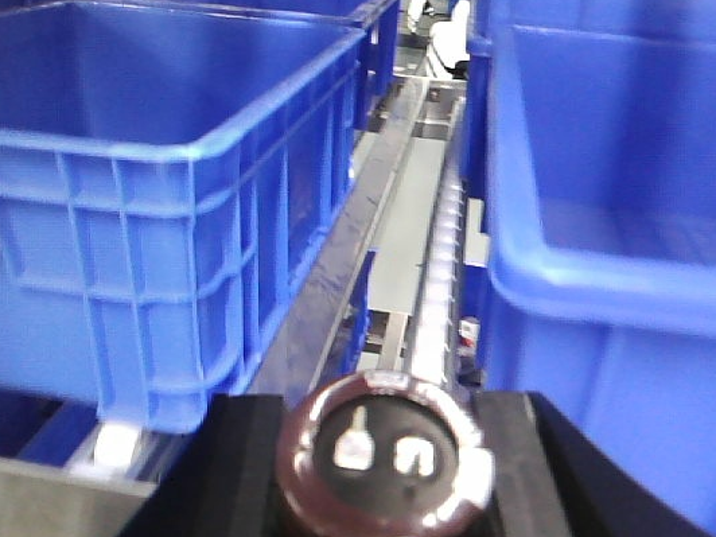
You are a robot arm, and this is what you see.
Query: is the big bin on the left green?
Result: no, it's blue
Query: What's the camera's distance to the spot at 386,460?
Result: approximately 88 mm
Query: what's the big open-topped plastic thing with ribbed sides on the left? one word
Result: bin
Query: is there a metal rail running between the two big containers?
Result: yes, there is
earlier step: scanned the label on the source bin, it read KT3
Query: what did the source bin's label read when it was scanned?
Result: it read KT3
